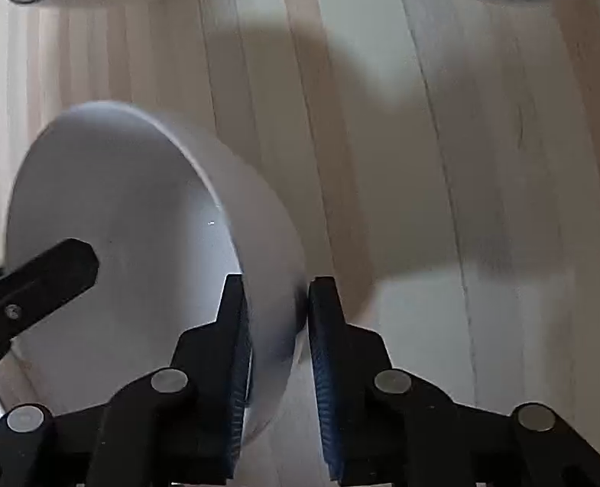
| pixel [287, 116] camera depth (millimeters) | 157 |
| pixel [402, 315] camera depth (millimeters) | 147 |
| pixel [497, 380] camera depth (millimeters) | 134 |
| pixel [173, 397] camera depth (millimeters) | 73 |
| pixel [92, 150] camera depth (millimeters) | 141 |
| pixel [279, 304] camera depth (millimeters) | 106 |
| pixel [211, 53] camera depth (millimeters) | 169 |
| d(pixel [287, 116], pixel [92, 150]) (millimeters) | 66 |
